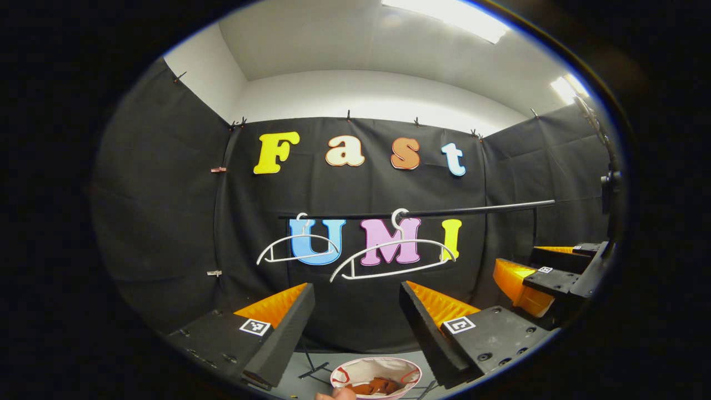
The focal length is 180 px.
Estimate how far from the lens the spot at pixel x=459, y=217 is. 1.02 m
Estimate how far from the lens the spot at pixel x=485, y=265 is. 0.96 m
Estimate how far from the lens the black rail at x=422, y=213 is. 0.43 m
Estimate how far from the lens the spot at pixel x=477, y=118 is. 1.56 m
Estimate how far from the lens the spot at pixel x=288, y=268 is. 0.91 m
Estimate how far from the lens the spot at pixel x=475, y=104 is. 1.62 m
